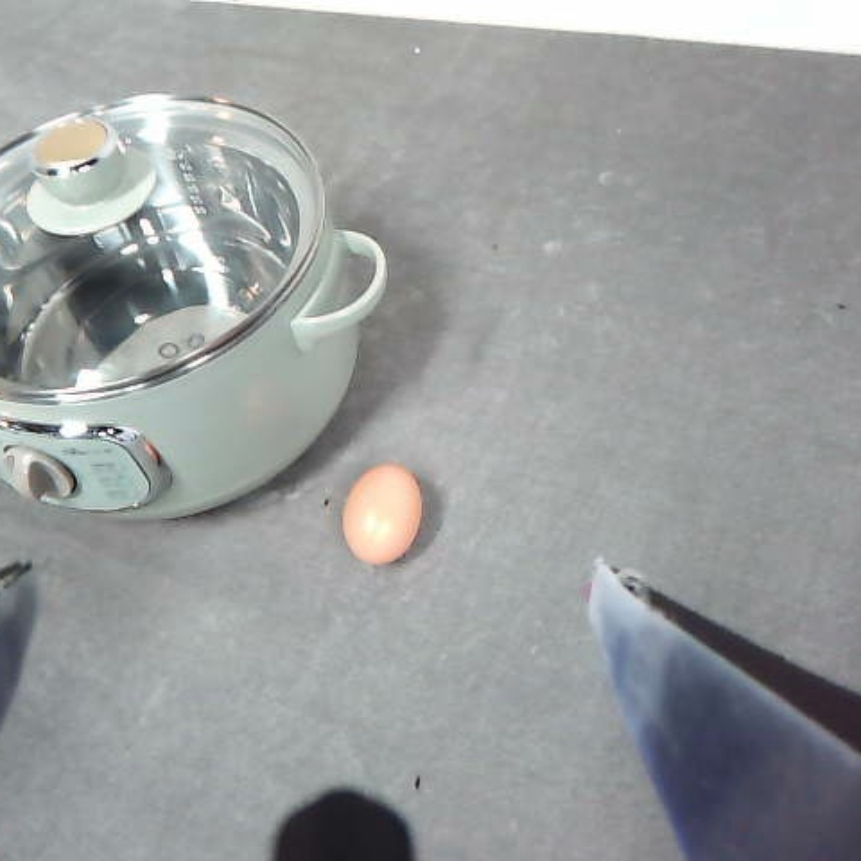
If this image were displayed mirrored, would the knob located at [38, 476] show up on the left or right half?
=> right
Judging by the camera image, is 'the gripper is not to the left of the knob' true or false?
=> true
